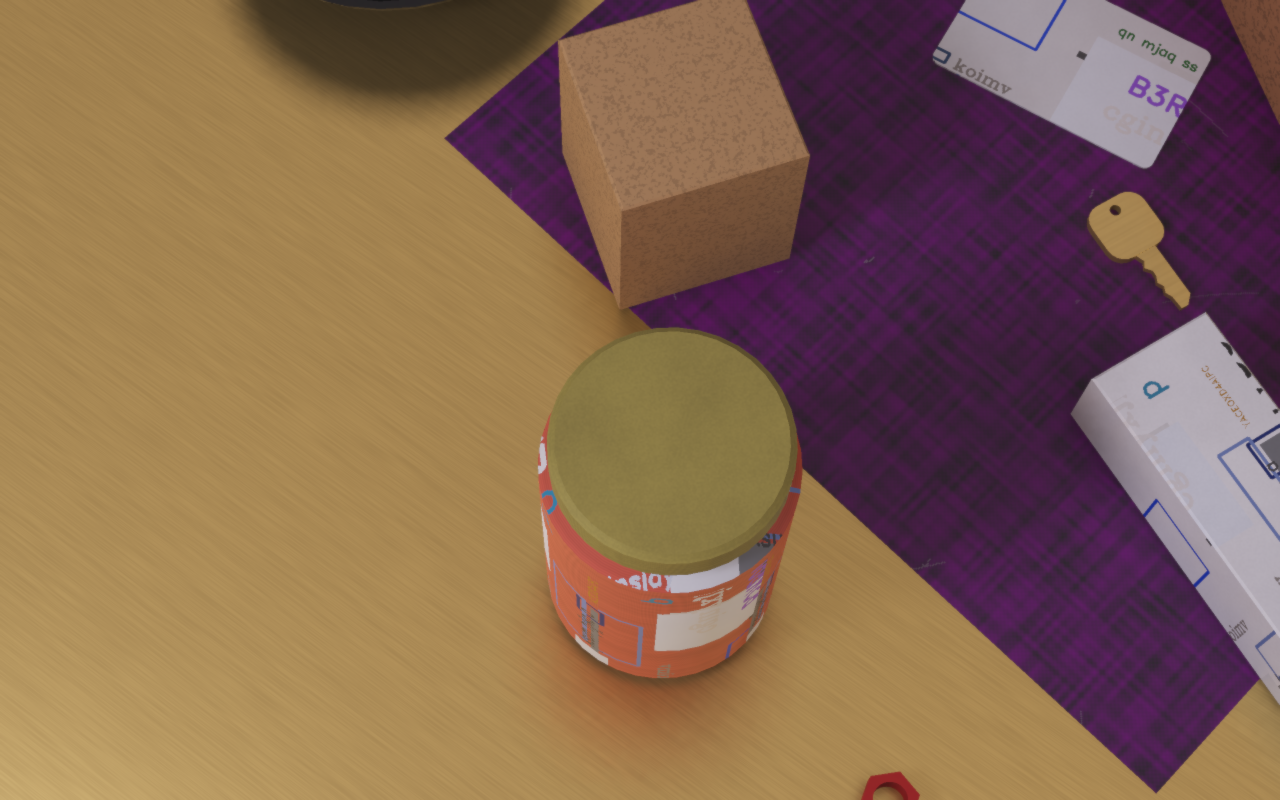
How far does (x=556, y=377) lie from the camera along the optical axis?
2.269 ft

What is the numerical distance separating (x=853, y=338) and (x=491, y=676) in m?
0.166

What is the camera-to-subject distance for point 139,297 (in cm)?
69.9

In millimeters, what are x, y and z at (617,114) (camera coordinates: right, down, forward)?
(-7, -88, 639)

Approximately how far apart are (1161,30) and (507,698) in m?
0.333

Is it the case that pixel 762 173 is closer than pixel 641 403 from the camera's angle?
No

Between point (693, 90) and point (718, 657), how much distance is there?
17.6cm

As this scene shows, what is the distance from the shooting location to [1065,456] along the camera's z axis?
68.4 cm

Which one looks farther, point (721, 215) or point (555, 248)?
point (555, 248)

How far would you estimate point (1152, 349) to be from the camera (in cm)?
66.2

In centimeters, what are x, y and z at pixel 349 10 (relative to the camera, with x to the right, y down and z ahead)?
(-10.4, -13.9, 74.0)

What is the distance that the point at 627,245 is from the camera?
0.653m

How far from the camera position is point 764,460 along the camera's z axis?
549mm

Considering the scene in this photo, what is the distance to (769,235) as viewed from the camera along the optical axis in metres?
0.683

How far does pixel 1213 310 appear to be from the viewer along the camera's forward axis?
2.309 ft

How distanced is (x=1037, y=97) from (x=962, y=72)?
0.091ft

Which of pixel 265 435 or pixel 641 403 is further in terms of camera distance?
pixel 265 435
